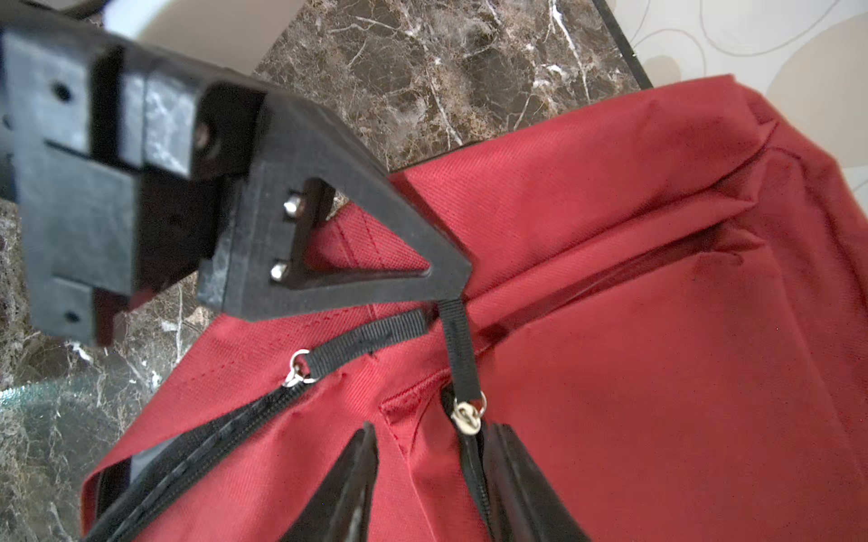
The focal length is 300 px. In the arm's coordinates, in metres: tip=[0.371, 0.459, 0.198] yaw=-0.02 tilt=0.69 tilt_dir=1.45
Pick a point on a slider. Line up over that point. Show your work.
Slider: at (467, 418)
Spot straight below the gripper: (425, 413)
Error right in the image ≈ 0.015 m
Error up in the image ≈ 0.002 m
Image right, in the arm's axes = (cos(yaw), sin(yaw)) = (cos(-0.02), sin(-0.02)) = (1.000, -0.020)
Image up, in the arm's axes = (-sin(yaw), cos(yaw)) = (0.020, 1.000)
Move = error right · image right + error up · image up = 0.015 · (1.000, -0.020) + 0.002 · (0.020, 1.000) = (0.015, 0.002) m
Target = tip + move = (0.371, 0.459) + (0.015, 0.002) = (0.386, 0.461) m
Distance to move = √(0.015² + 0.002²) = 0.015 m
Already lined up (within 0.02 m)? 0.015 < 0.02, so yes
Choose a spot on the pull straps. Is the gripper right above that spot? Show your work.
Pull straps: at (458, 350)
Spot straight below the gripper: (425, 413)
Error right in the image ≈ 0.011 m
Error up in the image ≈ 0.025 m
Image right, in the arm's axes = (cos(yaw), sin(yaw)) = (cos(-0.02), sin(-0.02)) = (1.000, -0.020)
Image up, in the arm's axes = (-sin(yaw), cos(yaw)) = (0.020, 1.000)
Move = error right · image right + error up · image up = 0.011 · (1.000, -0.020) + 0.025 · (0.020, 1.000) = (0.011, 0.025) m
Target = tip + move = (0.371, 0.459) + (0.011, 0.025) = (0.382, 0.484) m
Distance to move = √(0.011² + 0.025²) = 0.027 m
Lined up (within 0.02 m)? 0.027 ≥ 0.02, so no
